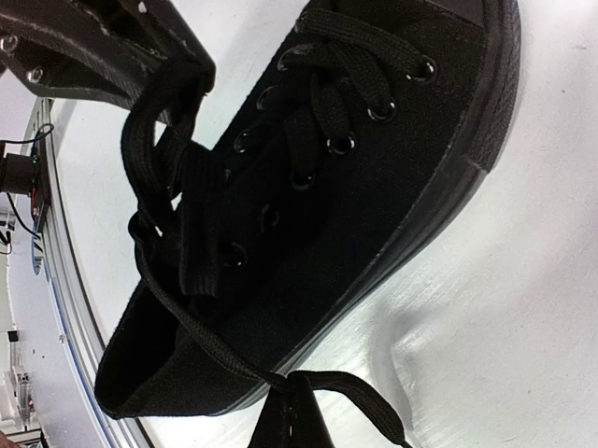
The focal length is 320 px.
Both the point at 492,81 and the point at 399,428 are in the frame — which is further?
the point at 399,428

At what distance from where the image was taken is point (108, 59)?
0.064 meters

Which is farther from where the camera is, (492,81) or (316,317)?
(316,317)

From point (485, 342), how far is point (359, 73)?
10.2cm

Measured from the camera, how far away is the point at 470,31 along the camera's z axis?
0.236 ft

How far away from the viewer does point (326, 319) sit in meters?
0.105

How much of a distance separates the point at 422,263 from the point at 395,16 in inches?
3.43

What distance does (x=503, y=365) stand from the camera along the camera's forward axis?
9.4 cm

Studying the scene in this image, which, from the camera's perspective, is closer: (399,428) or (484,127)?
(484,127)

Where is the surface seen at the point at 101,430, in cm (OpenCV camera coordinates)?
(-19.5, 21.1, 24.2)

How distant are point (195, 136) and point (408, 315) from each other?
162mm

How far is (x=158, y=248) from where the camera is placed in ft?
0.327

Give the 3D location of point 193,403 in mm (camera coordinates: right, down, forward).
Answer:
(-41, 75, 117)

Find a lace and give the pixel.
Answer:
(201, 339)

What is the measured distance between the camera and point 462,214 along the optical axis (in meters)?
0.108

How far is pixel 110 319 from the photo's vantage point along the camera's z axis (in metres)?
0.252

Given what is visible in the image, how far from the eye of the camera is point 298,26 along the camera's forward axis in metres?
0.101
